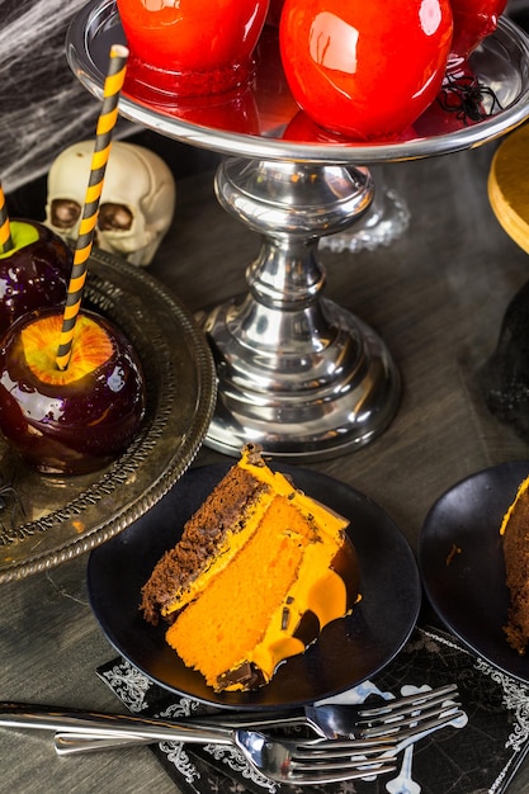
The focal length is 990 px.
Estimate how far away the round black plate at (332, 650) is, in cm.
65.5
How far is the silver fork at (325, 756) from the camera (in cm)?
60.7
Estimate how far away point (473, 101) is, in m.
0.69
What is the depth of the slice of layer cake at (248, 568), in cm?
63.3
